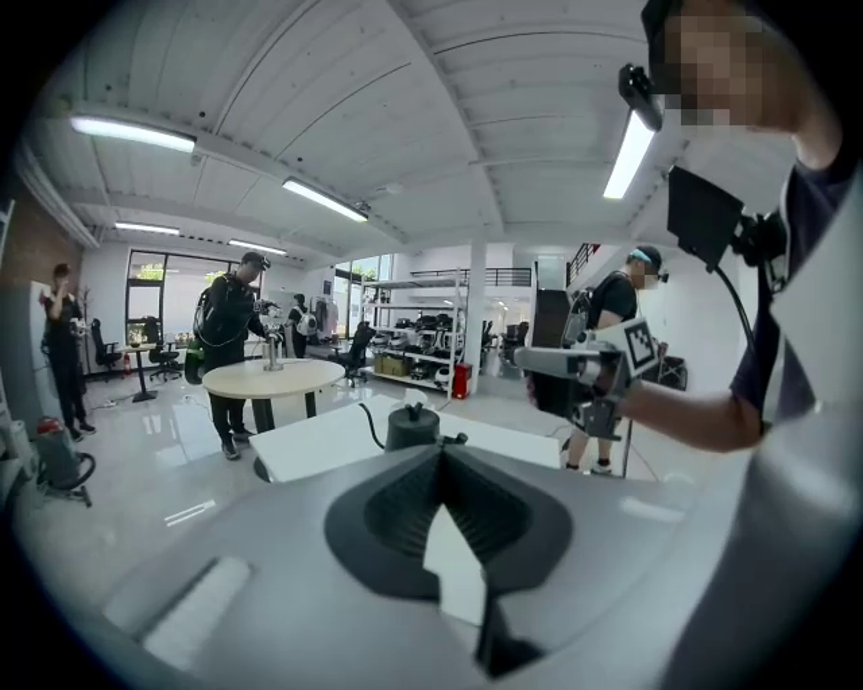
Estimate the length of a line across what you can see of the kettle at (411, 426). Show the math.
Real size ≈ 9.6 cm
Edge pixels: (387, 429), (438, 423)
Size in pixels = sqrt((438 - 387)^2 + (429 - 423)^2) = 51 px
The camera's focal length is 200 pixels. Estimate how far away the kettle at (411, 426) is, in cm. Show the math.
Distance from the camera = focal length * real size / size in pixels = 200 * 9.6 / 51 = 37.6 cm
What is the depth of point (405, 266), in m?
5.274
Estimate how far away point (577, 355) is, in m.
0.209
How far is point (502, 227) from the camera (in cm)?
269.5
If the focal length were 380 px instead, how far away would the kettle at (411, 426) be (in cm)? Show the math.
Distance from the camera = focal length * real size / size in pixels = 380 * 9.6 / 51 = 71.5 cm
